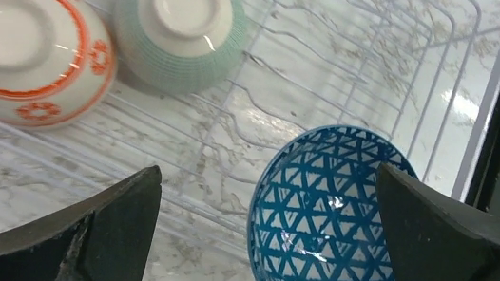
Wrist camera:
(1) Is the glossy blue-triangled bowl at (321, 270) a place that the dish rack at (383, 26) reaches by moving closer to the camera or farther from the camera?
Solution: Closer.
(2) is the robot's hand on the left or right of the dish rack at (383, 26) in this shot?
Solution: Left.
(3) On the screen, to get to the glossy blue-triangled bowl at (321, 270), which vertical direction does the dish rack at (383, 26) need to take?
Solution: Down.
(4) Which side of the glossy blue-triangled bowl at (321, 270) are the gripper jaws on in the image, right or left?
Solution: Left.
